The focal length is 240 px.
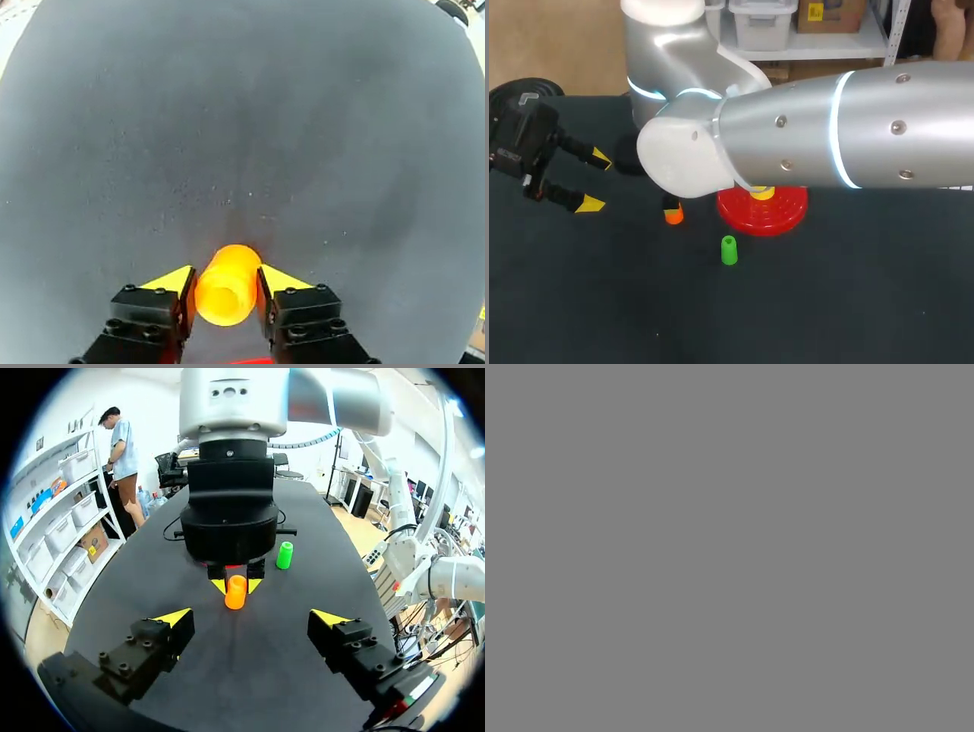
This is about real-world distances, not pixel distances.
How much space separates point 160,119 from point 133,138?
0.078 feet

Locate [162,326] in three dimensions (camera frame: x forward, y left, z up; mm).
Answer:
(65, 26, -49)

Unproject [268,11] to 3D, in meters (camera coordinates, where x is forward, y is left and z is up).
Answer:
(0.164, -0.024, 0.147)

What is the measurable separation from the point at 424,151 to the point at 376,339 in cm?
16.4

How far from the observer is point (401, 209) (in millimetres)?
152

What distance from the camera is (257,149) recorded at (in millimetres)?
153

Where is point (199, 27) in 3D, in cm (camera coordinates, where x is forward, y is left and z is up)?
(16.1, 3.4, 12.7)

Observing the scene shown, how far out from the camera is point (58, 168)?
0.482 ft

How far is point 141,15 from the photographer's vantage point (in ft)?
0.532

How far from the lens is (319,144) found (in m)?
0.155

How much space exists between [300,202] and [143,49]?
16.9 cm

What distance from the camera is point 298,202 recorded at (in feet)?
0.494

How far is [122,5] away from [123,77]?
100 mm

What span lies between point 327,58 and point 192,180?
0.140 metres

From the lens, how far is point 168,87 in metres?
0.156

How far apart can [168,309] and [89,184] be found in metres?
0.126

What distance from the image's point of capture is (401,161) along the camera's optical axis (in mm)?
155

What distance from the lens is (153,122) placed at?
15.3 centimetres
